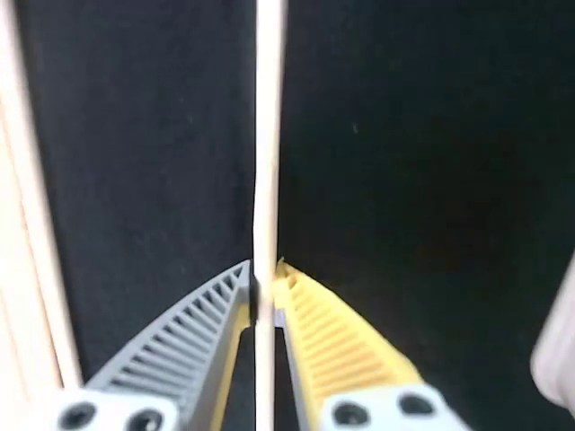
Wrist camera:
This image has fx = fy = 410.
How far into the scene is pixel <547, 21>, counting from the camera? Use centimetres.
9.1 cm.

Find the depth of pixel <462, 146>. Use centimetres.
10.3 cm.

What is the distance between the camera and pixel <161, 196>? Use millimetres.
111 mm.

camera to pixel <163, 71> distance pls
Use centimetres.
9.8 cm.

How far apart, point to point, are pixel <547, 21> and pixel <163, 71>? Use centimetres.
8.9 cm.

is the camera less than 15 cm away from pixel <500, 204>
Yep.

